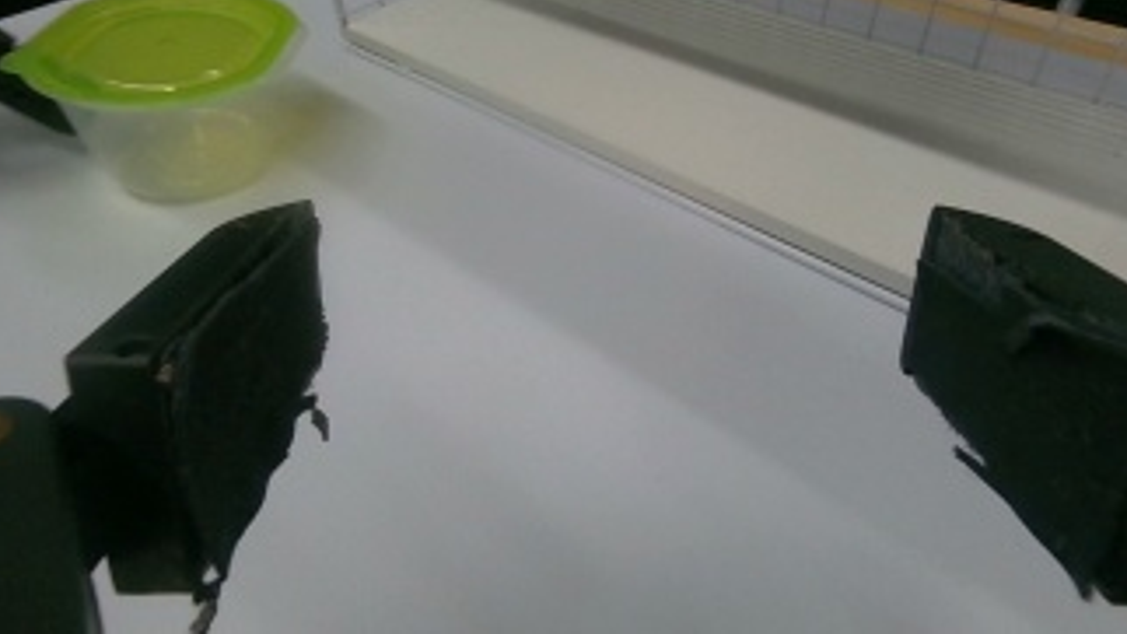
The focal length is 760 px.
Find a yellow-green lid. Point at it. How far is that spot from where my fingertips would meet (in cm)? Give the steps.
Where the fingertips would meet: at (597, 257), depth ≈ 11.2 cm
Yellow-green lid: at (159, 47), depth ≈ 32.1 cm
Ahead = object depth - fingertip depth = 32.1 - 11.2 = 20.9 cm
Right of the fingertips ≈ -16.9 cm
Down from the fingertips ≈ -7.7 cm
Total distance = √(ahead² + right² + down²) = √(20.9² + (-16.9)² + (-7.7)²) = 28.0 cm
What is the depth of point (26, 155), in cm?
36.9
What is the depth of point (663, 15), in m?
0.420
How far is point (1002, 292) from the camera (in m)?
0.077
